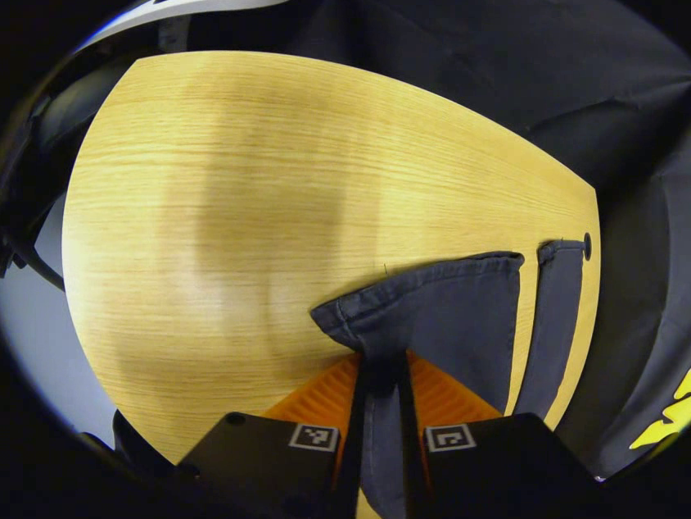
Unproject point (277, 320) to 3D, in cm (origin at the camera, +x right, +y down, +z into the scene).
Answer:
(-3.4, 3.4, 12.4)

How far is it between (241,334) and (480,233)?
0.590 feet

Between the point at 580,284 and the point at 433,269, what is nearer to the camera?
the point at 433,269

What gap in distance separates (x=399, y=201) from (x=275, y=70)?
124mm

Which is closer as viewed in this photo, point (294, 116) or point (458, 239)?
point (294, 116)

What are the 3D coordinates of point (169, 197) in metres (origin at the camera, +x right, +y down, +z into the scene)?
(-0.084, -0.032, 0.100)

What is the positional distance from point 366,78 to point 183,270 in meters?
0.173

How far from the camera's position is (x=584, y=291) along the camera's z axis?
308 millimetres

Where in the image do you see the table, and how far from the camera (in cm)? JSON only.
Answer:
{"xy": [234, 198], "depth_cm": 11.4}

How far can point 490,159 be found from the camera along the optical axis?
18.9 cm

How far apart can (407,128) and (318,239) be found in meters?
0.106

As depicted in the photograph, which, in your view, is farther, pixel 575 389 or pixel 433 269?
pixel 575 389

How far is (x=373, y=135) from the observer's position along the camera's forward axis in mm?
143

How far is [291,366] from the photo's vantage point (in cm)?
12.6

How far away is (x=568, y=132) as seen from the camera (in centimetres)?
39.2

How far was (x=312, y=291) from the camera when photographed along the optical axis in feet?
0.429

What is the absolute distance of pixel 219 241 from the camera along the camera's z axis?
0.367 feet

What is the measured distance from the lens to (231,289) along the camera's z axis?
114mm

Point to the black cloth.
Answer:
(652, 223)
